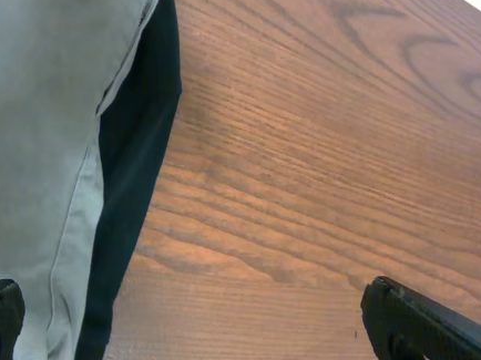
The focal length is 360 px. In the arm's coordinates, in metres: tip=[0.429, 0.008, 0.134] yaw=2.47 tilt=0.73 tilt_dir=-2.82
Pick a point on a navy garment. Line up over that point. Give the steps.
Navy garment: pixel (139, 115)
Going straight down, the gripper lands at: (95, 253)
Error right in the picture ≈ 0.023 m
Error up in the picture ≈ 0.086 m
Picture right, in the arm's axes = (cos(yaw), sin(yaw)) = (cos(2.47), sin(2.47)) = (-0.783, 0.622)
Picture up, in the arm's axes = (-sin(yaw), cos(yaw)) = (-0.622, -0.783)
Move = error right × picture right + error up × picture up = 0.023 × (-0.783, 0.622) + 0.086 × (-0.622, -0.783) = (-0.072, -0.053) m
Target = tip + move = (0.429, 0.008) + (-0.072, -0.053) = (0.357, -0.045) m
Distance to move = √((-0.072)² + (-0.053)²) = 0.089 m
Lined up to begin with (within 0.02 m)? 0.089 ≥ 0.02, so no
